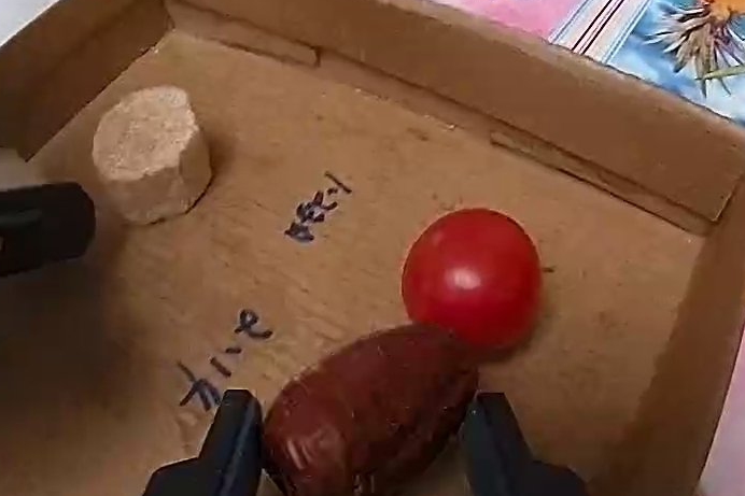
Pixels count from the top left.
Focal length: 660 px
I need the width of the wrinkled dark date seen at (378, 409). Reply in plain English.
For the wrinkled dark date seen at (378, 409), the width is 2.8 cm.
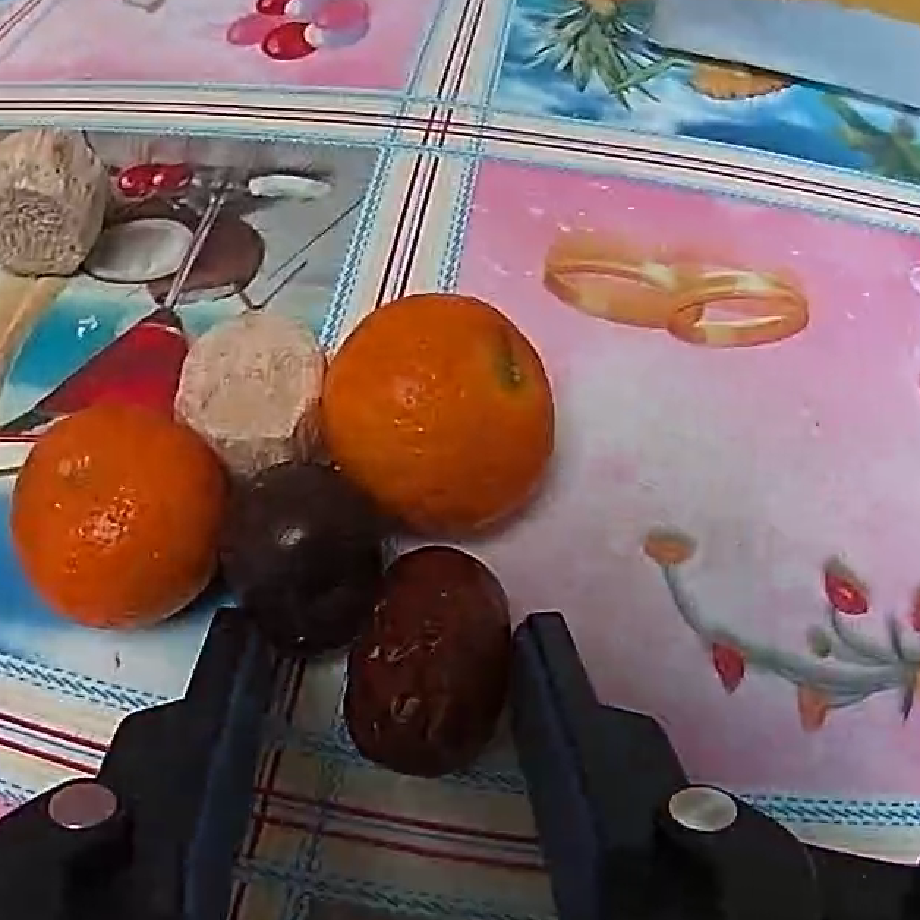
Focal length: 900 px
I need the width of the dark fruit seen at (301, 529). Reply in plain English.
For the dark fruit seen at (301, 529), the width is 2.2 cm.
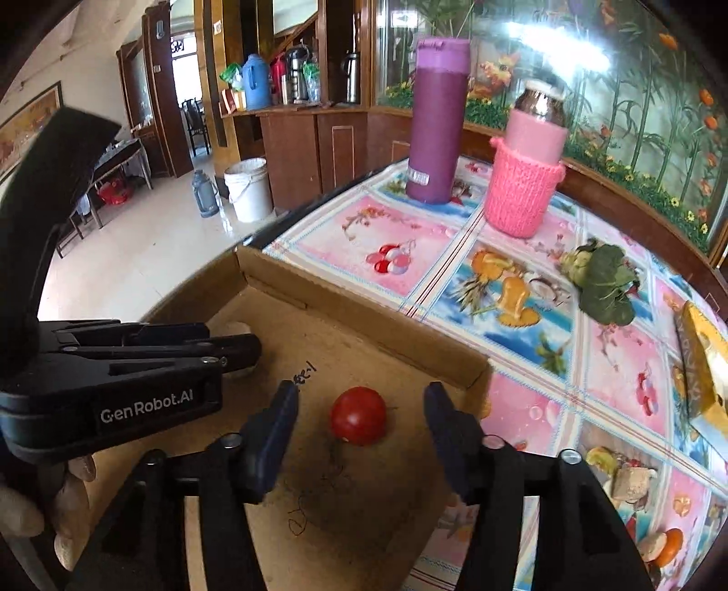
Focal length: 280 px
I need the width of the tomato seen at (360, 409). Reply in plain English.
For the tomato seen at (360, 409), the width is 2.8 cm.
